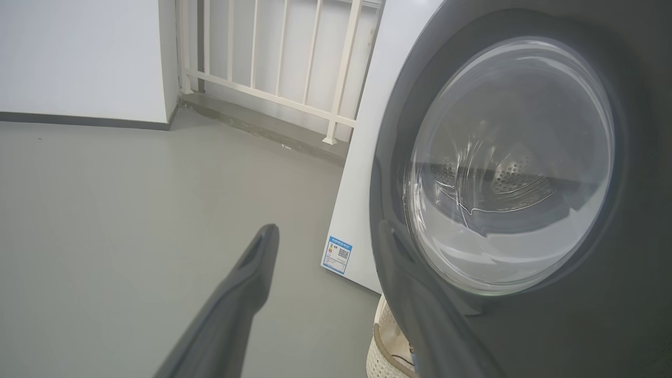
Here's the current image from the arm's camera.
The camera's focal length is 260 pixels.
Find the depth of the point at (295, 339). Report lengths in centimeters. Close to 57.9 centimeters.
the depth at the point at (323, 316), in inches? Looks like 25.3 inches.
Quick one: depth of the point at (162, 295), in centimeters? The depth is 59.2 centimeters.
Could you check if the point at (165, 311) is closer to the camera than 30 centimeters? No.
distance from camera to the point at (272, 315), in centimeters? 61.7 centimeters or so.
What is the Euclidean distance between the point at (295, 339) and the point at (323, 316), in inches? That's roughly 3.5 inches.
